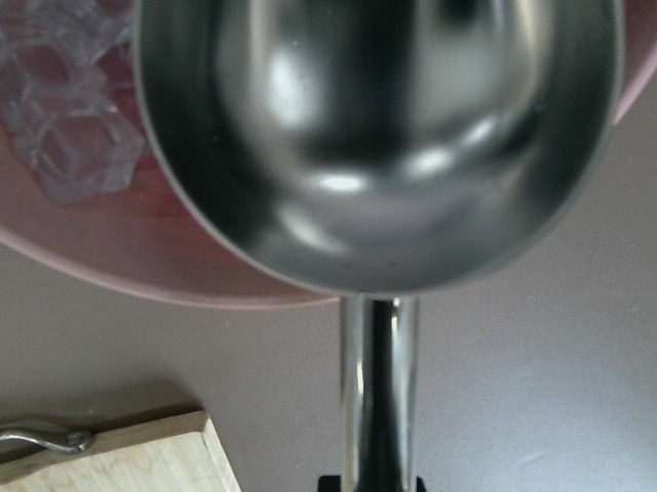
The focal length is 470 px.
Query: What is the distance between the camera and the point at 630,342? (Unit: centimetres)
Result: 25.6 centimetres.
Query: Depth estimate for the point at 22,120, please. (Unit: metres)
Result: 0.149 metres.
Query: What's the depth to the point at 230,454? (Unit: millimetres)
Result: 263 millimetres.
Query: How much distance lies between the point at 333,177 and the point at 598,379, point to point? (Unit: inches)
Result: 9.5 inches.
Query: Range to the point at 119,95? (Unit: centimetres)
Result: 15.1 centimetres.
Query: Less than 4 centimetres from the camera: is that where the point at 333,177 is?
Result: No.
